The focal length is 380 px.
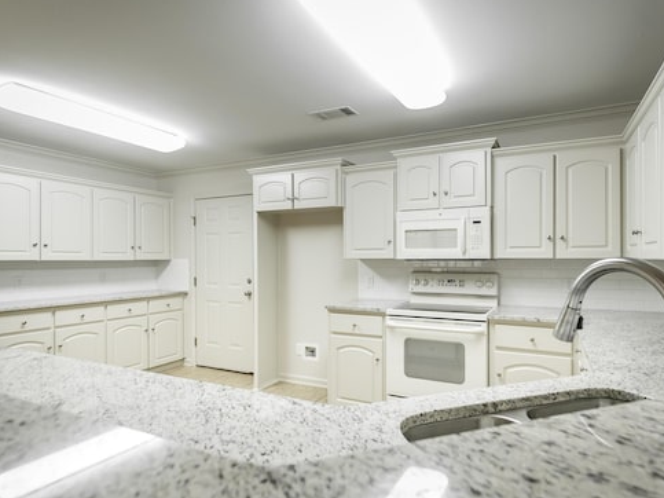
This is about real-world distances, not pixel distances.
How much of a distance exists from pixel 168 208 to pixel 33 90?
7.95 ft

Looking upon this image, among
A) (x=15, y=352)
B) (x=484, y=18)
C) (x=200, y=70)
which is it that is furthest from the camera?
(x=200, y=70)

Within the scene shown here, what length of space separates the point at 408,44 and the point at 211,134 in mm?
2148

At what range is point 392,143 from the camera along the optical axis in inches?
137

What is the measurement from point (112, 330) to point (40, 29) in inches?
112

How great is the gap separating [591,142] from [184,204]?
425cm

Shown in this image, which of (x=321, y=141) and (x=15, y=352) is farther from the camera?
(x=321, y=141)

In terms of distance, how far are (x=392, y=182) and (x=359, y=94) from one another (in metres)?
0.85

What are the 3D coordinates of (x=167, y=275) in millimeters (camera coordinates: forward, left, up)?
(4896, 2003, -334)

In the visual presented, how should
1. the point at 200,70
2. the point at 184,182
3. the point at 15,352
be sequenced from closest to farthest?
the point at 15,352
the point at 200,70
the point at 184,182

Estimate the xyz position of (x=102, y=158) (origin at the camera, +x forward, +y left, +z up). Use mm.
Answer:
(4380, 2448, 972)

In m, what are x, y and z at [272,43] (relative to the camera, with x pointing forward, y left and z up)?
(1.95, 0.28, 1.03)

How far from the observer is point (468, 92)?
2.42 m

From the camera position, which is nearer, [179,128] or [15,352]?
[15,352]

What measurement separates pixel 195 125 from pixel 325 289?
6.11ft

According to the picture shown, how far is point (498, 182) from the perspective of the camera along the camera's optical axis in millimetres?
2701

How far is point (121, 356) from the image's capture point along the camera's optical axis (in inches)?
158

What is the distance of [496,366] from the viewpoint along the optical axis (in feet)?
8.03

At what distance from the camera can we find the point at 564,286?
273 centimetres

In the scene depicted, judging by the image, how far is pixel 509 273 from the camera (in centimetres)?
294

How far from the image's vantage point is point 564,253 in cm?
249

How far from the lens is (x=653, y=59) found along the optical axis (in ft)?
6.28

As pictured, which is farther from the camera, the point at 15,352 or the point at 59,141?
the point at 59,141
